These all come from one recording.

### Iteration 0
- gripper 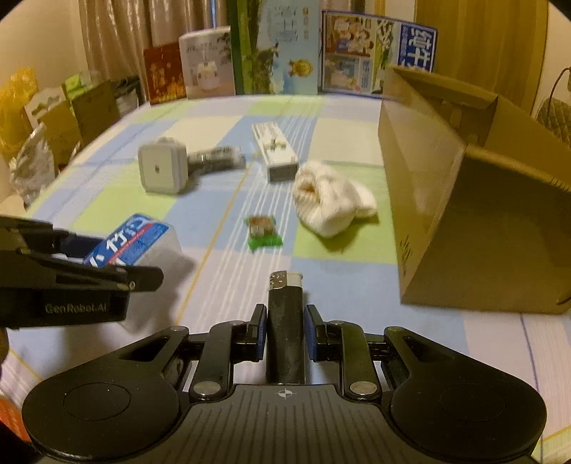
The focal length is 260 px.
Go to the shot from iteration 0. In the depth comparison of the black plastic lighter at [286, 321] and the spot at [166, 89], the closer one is the black plastic lighter at [286, 321].
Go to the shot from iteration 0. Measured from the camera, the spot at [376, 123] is 45 cm away.

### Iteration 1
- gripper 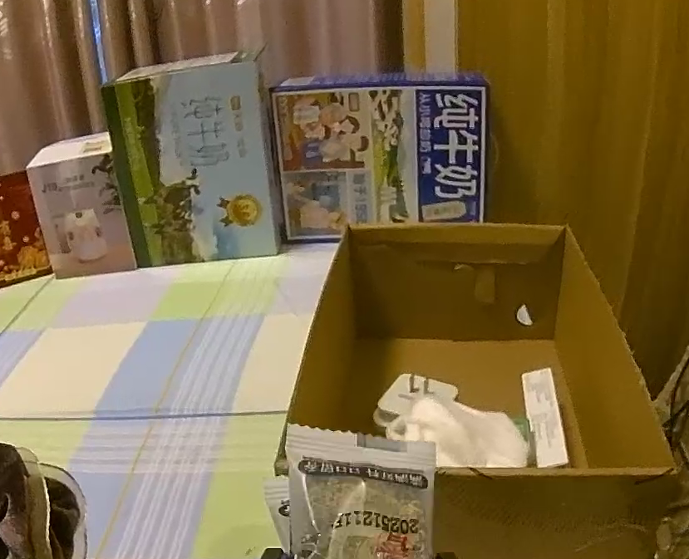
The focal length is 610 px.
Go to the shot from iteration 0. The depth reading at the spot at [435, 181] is 14 cm.
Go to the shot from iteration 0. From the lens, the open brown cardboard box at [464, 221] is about 13 cm away.
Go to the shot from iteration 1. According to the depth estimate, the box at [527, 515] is 30 cm from the camera.
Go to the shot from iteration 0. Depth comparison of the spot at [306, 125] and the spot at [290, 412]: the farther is the spot at [306, 125].
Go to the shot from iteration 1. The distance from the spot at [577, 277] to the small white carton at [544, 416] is 14 cm.
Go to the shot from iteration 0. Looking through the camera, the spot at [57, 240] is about 16 cm away.
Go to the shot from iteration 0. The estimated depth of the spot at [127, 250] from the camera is 17 cm.
